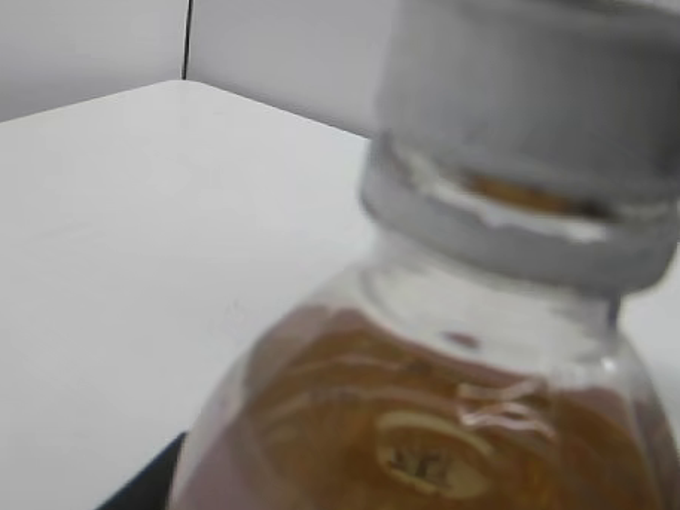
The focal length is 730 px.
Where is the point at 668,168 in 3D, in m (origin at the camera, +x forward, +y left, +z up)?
(0.587, -0.270, 0.071)

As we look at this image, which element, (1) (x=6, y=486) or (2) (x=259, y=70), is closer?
(1) (x=6, y=486)

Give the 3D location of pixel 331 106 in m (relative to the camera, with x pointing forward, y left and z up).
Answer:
(0.706, 0.008, 0.142)

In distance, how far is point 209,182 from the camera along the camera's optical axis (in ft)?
1.77

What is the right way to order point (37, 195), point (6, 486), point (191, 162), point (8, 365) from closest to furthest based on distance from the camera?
1. point (6, 486)
2. point (8, 365)
3. point (37, 195)
4. point (191, 162)

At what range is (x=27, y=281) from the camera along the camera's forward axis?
0.39 metres

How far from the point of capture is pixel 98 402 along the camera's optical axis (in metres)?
0.32

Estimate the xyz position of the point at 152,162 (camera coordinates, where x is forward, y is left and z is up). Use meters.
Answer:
(0.552, 0.137, 0.068)

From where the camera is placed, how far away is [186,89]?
71.3cm

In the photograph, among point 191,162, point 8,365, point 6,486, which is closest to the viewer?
point 6,486

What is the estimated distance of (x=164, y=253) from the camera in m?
0.44

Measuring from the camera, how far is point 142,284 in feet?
1.33

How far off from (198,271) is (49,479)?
16.9 cm

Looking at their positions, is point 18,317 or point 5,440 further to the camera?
point 18,317

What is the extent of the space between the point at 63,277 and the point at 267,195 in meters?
0.18

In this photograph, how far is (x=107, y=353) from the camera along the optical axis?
1.147 ft

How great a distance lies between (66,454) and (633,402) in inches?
10.76

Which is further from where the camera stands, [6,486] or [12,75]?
[12,75]

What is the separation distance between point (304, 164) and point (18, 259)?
0.842ft

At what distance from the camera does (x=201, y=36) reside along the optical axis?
2.437ft

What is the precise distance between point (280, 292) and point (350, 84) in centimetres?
32.5

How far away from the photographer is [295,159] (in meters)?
0.61

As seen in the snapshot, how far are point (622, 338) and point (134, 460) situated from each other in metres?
0.28
